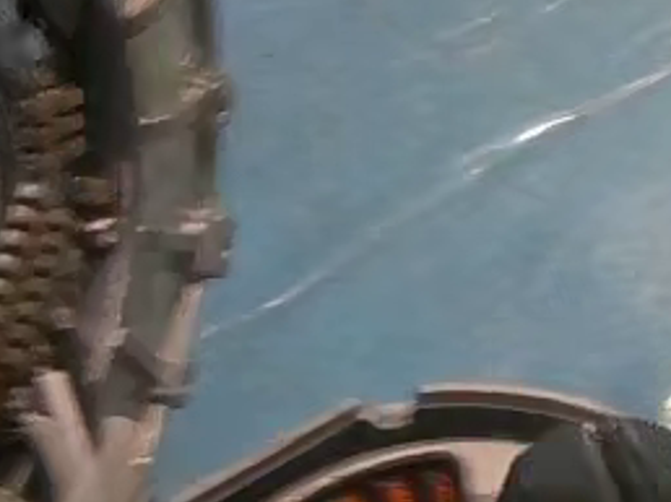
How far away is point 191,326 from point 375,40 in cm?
17.3

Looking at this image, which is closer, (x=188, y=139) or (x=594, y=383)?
(x=188, y=139)

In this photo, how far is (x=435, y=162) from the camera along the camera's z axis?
233 mm

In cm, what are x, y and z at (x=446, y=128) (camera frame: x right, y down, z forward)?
(2.6, -2.8, 24.3)

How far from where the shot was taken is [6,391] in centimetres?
9.0

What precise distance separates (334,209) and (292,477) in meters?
0.100

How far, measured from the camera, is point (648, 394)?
0.610 feet

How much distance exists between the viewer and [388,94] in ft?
0.828

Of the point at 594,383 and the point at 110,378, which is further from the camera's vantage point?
the point at 594,383

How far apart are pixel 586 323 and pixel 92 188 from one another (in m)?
0.126

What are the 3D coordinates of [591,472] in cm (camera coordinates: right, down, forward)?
(2.1, 1.8, 8.2)

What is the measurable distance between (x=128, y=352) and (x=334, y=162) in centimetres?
13.3

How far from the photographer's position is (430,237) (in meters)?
0.214

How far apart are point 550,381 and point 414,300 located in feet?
0.102

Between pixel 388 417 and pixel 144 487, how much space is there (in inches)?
1.39

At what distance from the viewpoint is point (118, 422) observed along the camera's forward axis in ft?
0.329

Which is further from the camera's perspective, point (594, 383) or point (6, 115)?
point (594, 383)

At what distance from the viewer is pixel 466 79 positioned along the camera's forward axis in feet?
0.856

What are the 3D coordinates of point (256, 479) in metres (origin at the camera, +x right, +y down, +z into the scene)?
(-0.009, 0.028, 0.124)

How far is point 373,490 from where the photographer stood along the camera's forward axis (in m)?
0.125

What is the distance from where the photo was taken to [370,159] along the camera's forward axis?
0.760 ft
